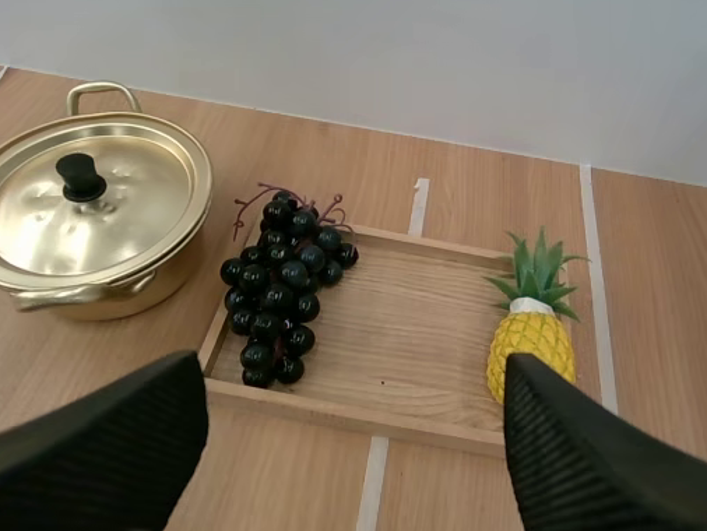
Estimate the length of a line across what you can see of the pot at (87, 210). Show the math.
Real size ≈ 16.7 cm
Edge pixels: (27, 133), (158, 302)
Apparent size = √((158 − 27)² + (302 − 133)²) = 214 px
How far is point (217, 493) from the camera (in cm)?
33.6
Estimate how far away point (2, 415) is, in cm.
35.2
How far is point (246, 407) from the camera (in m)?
0.366
